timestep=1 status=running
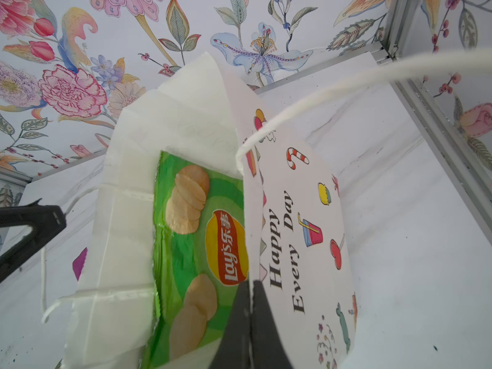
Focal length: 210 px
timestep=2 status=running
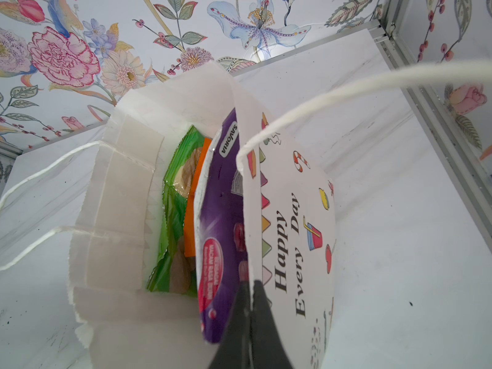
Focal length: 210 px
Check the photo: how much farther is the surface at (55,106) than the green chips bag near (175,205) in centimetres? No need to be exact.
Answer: Approx. 38 cm.
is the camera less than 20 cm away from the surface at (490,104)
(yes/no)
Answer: No.
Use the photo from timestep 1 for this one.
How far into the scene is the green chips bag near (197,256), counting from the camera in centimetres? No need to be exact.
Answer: Approx. 20 cm.
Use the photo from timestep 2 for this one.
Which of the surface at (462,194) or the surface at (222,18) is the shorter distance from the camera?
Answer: The surface at (462,194).
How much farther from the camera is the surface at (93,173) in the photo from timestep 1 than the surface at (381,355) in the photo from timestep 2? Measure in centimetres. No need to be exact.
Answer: 34 cm.
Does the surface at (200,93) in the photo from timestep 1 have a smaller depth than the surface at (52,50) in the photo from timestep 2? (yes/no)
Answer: Yes.
